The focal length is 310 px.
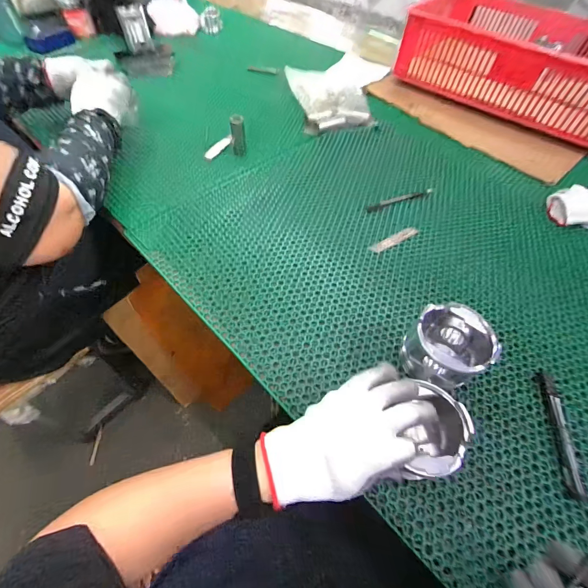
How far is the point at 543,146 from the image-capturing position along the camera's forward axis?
0.727 meters

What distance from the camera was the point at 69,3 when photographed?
945 mm

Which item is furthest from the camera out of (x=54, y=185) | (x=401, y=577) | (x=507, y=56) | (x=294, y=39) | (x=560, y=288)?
(x=294, y=39)

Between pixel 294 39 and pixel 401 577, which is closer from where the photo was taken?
pixel 401 577

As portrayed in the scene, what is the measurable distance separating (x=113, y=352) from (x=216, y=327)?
73.3cm

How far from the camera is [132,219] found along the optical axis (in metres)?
0.561

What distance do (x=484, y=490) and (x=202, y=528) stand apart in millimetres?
305

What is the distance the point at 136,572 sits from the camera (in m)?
0.245

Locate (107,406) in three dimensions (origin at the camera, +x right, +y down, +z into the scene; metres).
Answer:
(-0.590, 0.356, 0.984)

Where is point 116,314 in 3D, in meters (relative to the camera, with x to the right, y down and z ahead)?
(-0.424, 0.048, 0.743)

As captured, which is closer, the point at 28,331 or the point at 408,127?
the point at 28,331

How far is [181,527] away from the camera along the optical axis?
0.862 feet

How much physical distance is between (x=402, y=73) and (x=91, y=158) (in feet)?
2.595

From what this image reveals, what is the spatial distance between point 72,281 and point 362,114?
72.6cm

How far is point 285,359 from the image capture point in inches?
16.96

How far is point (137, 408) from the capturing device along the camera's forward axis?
101.7 centimetres

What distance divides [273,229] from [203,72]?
688 mm

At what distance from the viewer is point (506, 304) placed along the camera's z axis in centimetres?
48.4

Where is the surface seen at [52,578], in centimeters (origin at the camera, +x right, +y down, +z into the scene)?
(-17.0, 20.0, 21.9)

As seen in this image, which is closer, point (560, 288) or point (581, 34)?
point (560, 288)

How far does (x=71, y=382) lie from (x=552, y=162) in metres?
1.384

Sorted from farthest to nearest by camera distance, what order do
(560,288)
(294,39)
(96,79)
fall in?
(294,39) → (96,79) → (560,288)

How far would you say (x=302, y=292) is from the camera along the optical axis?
0.491 metres
